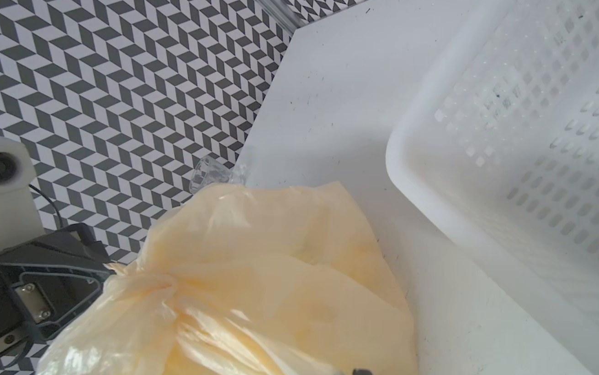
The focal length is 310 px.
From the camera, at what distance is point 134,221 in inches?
27.31

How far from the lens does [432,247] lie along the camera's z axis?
0.27m

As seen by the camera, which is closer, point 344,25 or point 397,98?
point 397,98

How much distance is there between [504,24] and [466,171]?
0.10 m

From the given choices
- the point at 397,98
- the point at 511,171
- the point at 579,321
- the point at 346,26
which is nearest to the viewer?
the point at 579,321

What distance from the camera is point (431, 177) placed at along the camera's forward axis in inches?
8.33

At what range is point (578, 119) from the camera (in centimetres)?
22.8

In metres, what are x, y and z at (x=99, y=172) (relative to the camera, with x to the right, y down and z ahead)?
(-0.391, -0.024, 0.644)

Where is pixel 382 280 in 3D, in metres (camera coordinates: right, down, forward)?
(0.078, 0.081, 0.274)

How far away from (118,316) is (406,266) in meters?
0.23

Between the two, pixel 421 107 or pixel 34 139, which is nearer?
pixel 421 107

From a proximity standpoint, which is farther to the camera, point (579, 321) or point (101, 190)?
point (101, 190)

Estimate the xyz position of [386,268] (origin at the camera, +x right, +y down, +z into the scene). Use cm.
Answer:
(8.5, 7.3, 28.6)

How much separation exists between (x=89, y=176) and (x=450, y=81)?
666 mm

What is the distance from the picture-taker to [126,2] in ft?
2.02

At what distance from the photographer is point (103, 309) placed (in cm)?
14.4

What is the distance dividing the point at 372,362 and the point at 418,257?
0.10 m

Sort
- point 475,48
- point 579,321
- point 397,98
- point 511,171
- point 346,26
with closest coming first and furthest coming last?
1. point 579,321
2. point 475,48
3. point 511,171
4. point 397,98
5. point 346,26

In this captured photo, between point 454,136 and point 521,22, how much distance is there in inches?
3.23

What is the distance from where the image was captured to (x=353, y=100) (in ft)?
1.52

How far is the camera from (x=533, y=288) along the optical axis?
131mm

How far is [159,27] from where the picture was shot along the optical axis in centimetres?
65.2

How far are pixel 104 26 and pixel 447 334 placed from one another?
70.8cm
